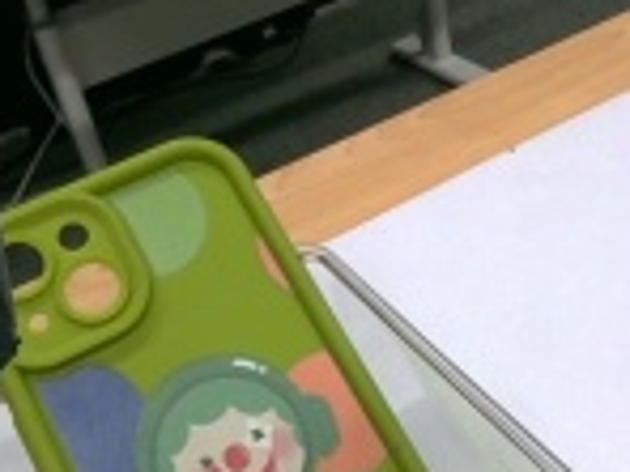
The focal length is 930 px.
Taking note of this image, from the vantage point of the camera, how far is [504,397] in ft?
0.941

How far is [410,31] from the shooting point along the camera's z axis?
213.3 centimetres

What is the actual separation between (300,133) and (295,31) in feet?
1.500

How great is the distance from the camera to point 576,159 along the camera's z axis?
0.389m

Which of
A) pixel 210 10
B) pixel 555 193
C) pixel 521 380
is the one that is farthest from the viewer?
pixel 210 10

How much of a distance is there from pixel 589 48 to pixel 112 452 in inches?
15.47

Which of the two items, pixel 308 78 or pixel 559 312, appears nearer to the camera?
pixel 559 312

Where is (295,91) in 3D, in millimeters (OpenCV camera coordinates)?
(-39, -315, 2013)

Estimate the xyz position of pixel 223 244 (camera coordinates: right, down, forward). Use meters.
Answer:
(-0.022, 0.002, 0.232)

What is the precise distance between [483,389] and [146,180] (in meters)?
0.127

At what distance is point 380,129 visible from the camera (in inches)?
19.07

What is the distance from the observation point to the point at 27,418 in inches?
8.30

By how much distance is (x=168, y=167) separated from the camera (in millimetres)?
239

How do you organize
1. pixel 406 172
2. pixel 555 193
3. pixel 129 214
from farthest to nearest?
1. pixel 406 172
2. pixel 555 193
3. pixel 129 214

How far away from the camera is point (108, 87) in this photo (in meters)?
2.048

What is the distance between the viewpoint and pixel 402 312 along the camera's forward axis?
0.329m

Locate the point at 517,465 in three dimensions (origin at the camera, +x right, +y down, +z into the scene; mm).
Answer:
(58, 66, 264)

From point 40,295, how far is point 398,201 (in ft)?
0.746

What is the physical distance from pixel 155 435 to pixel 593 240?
196mm

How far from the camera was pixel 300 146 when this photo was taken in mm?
1802

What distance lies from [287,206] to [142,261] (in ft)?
0.707

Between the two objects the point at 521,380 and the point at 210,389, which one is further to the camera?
the point at 521,380

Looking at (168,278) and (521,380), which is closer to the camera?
(168,278)
